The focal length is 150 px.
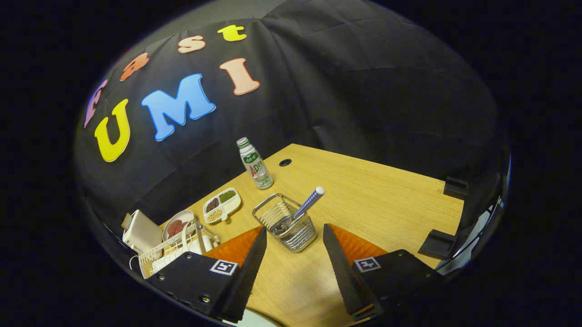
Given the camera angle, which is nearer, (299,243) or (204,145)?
(299,243)

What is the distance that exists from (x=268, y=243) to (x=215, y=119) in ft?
2.342

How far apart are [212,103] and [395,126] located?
92.7 centimetres

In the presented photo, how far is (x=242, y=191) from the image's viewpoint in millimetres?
539

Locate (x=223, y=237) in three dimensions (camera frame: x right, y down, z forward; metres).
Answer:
(-0.199, 0.220, 0.342)

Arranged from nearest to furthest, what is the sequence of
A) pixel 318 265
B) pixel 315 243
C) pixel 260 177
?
pixel 318 265 < pixel 315 243 < pixel 260 177

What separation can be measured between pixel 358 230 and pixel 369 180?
0.179 metres

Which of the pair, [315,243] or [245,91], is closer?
[315,243]

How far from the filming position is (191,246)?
30.6 centimetres

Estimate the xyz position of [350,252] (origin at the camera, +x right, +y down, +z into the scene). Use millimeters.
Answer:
(40, 69, 86)

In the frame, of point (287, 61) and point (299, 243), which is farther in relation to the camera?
point (287, 61)

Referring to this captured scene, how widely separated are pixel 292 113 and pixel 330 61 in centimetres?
45.6

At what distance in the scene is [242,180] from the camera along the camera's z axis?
0.620m

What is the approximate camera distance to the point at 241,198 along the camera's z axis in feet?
1.645

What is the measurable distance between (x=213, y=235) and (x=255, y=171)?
0.873ft

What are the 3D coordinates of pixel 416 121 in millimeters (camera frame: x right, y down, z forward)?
(522, -236, 444)

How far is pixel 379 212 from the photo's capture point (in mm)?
277

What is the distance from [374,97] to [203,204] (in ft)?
3.100

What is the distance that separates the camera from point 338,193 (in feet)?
1.259

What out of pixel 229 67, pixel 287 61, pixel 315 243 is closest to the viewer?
pixel 315 243

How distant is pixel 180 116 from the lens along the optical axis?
0.538 m

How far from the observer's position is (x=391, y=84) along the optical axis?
423 mm

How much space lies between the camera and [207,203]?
513mm
